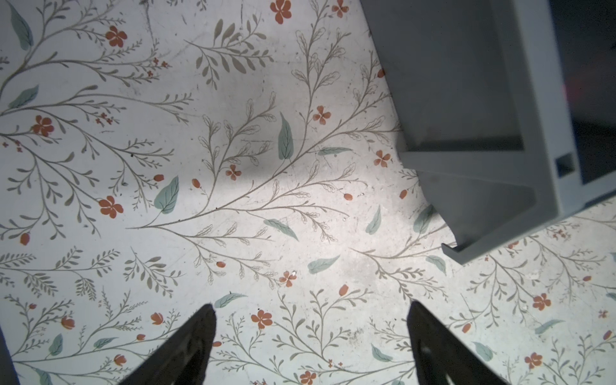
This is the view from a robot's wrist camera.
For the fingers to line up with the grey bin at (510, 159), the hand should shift 0.08m to the right.
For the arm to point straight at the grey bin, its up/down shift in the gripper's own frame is 0.06m up.
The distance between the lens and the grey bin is 0.09m.
